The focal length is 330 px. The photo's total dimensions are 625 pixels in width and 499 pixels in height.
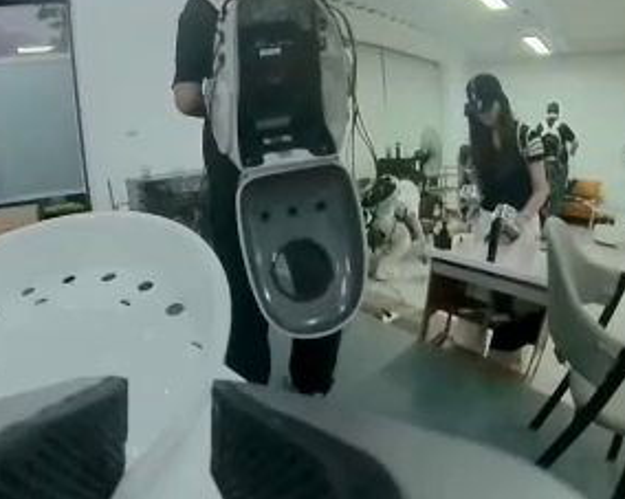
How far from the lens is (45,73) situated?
1.837 m

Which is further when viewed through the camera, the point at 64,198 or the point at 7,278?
the point at 64,198

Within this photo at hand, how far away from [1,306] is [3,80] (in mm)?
2926

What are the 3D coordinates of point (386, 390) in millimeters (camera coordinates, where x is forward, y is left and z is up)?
(1486, -341, -599)

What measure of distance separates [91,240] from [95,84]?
2.600 metres

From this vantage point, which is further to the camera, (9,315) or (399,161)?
(399,161)

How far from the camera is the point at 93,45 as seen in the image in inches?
73.27

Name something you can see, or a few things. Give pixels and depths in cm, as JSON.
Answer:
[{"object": "tray", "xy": [45, 304], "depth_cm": 15.4}]

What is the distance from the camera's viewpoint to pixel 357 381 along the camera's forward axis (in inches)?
60.04

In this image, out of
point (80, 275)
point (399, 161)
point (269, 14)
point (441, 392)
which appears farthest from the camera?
point (399, 161)

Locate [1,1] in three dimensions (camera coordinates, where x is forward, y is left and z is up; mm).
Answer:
(1389, 2245, 2036)

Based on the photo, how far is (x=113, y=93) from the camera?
2.076m

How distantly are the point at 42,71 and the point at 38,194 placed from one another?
1.074 metres

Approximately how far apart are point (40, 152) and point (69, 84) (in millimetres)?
648

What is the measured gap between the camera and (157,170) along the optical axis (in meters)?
2.507

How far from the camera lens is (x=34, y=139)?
6.272 ft

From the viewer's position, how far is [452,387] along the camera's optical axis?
153.0 cm

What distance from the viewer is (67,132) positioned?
82.57 inches
